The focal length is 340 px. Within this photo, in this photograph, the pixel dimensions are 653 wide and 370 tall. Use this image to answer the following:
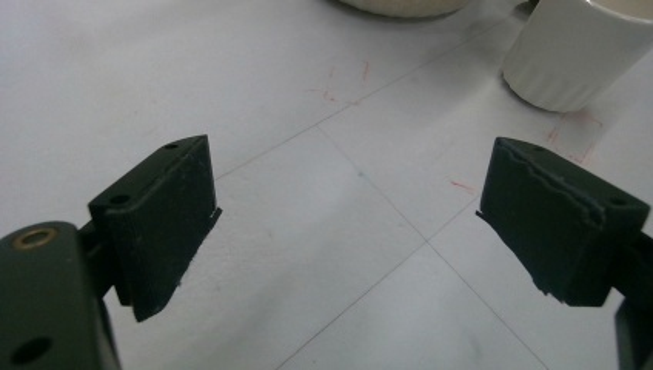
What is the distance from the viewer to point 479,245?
0.563 ft

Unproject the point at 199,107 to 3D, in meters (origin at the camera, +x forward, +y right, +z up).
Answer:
(0.204, -0.078, 0.048)

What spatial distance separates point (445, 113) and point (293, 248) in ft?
0.44

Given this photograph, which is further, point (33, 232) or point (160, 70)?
point (160, 70)

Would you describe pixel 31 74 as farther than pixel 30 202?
Yes

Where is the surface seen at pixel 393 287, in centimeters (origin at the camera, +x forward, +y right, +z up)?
(15.7, 3.1, -4.8)

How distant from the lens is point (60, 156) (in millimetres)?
178

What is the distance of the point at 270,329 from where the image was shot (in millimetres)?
143

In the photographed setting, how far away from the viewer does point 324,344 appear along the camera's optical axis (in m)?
0.14

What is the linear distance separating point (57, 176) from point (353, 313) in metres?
0.17

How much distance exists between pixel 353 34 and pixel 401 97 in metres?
0.07

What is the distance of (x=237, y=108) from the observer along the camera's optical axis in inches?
8.09

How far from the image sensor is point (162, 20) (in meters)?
0.24

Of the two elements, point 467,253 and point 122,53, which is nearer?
point 467,253

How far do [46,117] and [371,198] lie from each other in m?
0.19

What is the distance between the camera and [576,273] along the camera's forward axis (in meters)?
0.07

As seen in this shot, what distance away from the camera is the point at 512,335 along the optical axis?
15.0cm

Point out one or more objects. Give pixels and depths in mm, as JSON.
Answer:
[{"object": "cup", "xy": [572, 47], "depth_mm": 182}]
